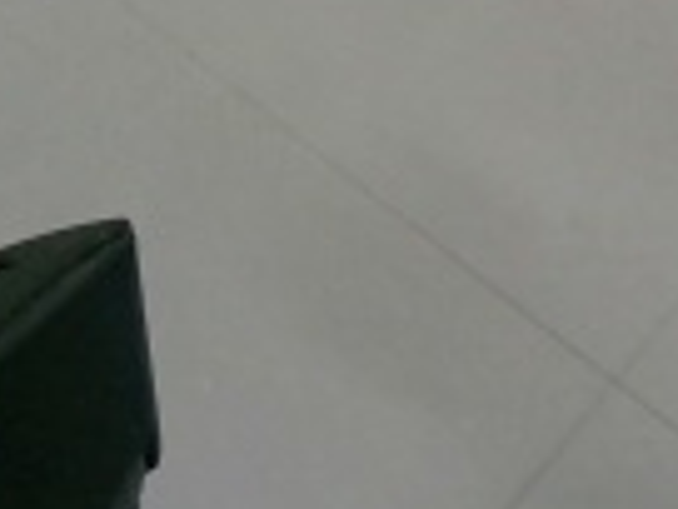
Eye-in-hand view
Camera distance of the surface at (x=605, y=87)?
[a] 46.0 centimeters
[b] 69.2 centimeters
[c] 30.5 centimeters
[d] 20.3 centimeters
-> d
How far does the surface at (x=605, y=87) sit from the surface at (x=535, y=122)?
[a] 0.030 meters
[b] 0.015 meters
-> b
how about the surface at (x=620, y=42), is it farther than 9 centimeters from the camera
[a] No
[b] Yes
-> b
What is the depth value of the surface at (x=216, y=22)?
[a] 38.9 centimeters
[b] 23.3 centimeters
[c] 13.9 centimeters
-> b
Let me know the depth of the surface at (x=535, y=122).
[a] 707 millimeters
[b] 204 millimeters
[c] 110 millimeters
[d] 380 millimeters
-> b
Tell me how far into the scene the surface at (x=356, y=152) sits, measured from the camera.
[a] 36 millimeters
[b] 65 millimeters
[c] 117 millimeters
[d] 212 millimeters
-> d
